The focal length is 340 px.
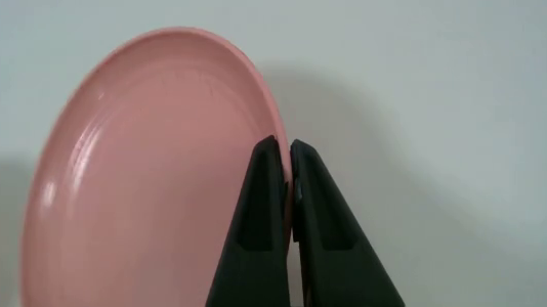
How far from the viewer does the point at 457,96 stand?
16.2 centimetres

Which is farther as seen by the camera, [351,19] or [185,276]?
[351,19]

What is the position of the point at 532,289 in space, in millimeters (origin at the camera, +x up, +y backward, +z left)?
(-49, -121, -92)

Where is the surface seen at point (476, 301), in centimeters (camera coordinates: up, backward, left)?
(-5.5, -12.5, -7.5)

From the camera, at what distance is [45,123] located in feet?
0.825

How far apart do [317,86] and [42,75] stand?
244 millimetres

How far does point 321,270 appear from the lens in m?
0.073

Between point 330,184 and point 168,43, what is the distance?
10.7 cm

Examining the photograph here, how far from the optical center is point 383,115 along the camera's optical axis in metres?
0.169

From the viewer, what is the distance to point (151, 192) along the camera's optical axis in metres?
0.160

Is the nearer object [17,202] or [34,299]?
[34,299]

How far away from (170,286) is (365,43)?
0.530 ft

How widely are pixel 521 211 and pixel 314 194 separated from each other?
94mm

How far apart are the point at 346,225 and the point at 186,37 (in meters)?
0.110

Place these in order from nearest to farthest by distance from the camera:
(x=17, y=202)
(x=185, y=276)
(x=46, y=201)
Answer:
1. (x=185, y=276)
2. (x=46, y=201)
3. (x=17, y=202)

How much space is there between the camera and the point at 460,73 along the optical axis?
0.546ft

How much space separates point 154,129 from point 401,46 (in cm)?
13.7

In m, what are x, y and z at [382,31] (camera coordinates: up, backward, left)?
(0.069, -0.191, -0.061)

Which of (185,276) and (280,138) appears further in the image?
(185,276)

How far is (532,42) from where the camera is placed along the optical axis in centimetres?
16.2

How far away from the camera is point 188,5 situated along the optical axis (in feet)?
0.844

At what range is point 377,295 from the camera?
2.65 inches

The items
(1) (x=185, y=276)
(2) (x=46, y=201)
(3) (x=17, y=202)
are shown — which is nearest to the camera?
(1) (x=185, y=276)
